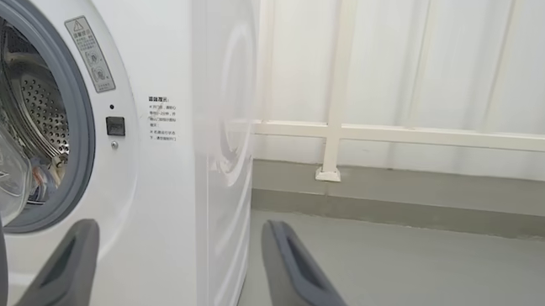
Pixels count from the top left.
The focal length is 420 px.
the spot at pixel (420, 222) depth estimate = 1186 millimeters.
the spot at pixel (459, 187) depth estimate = 1293 millimeters.
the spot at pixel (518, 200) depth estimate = 1245 millimeters.
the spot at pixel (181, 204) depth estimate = 423 millimeters.
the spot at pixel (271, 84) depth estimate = 1213 millimeters.
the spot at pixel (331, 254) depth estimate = 1021 millimeters.
